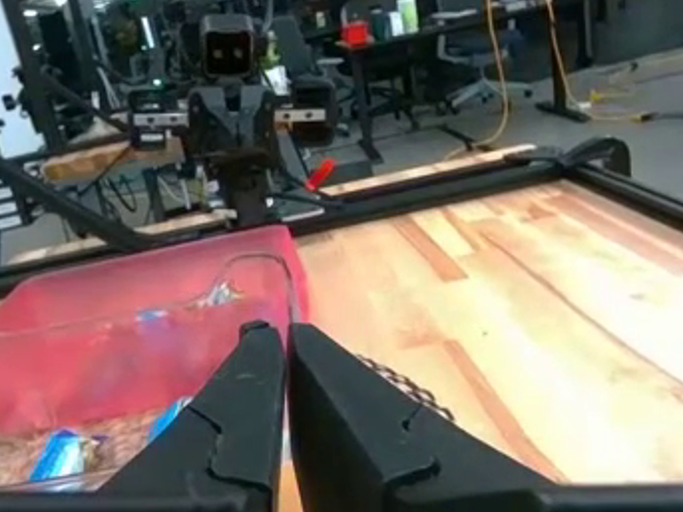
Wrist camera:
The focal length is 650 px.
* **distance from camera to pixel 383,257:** 66 centimetres
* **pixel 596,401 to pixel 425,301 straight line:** 18 centimetres
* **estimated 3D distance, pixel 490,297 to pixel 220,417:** 49 centimetres
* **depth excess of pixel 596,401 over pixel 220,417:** 33 centimetres
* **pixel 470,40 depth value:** 461 centimetres
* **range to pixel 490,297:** 55 centimetres
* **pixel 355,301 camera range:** 58 centimetres
